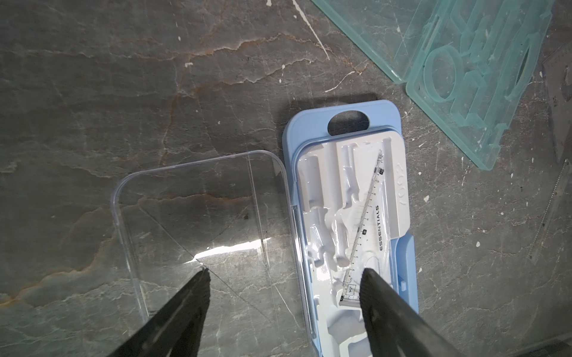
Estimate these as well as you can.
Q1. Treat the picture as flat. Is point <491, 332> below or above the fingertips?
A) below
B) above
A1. A

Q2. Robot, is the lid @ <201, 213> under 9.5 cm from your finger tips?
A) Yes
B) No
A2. A

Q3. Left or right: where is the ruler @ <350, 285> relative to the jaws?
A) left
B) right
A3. B

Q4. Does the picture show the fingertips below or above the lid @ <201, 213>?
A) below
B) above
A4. A

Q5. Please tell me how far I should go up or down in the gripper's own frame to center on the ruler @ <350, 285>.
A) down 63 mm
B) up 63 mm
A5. A

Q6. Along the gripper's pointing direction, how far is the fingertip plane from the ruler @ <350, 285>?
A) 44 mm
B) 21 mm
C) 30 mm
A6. A

